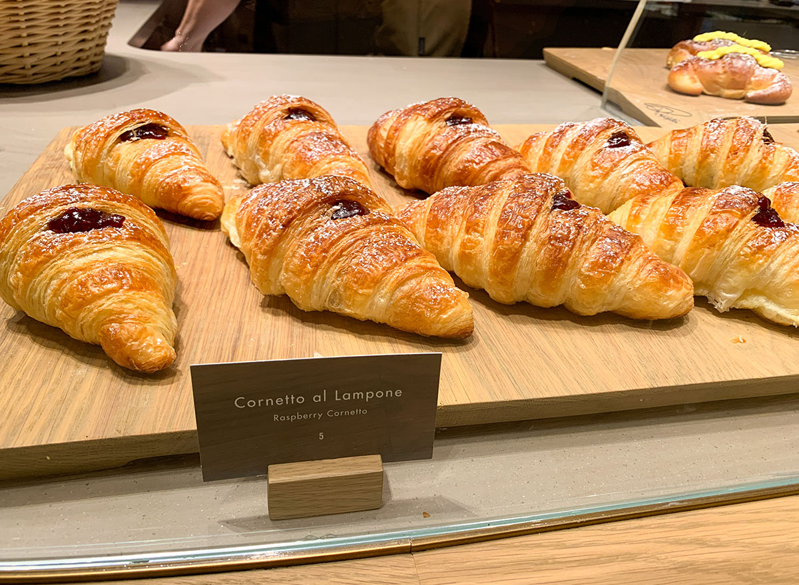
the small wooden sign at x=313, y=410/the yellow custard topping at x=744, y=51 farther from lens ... the yellow custard topping
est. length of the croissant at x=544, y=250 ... 14.4 cm
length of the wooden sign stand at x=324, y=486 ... 4.3 cm
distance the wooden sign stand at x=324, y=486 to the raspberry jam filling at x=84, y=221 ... 16.6 cm
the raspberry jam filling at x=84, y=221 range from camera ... 38.3 cm
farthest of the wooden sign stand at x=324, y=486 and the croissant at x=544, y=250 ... the croissant
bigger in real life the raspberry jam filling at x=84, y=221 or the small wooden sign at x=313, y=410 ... the small wooden sign
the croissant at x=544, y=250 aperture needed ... 6.1 cm
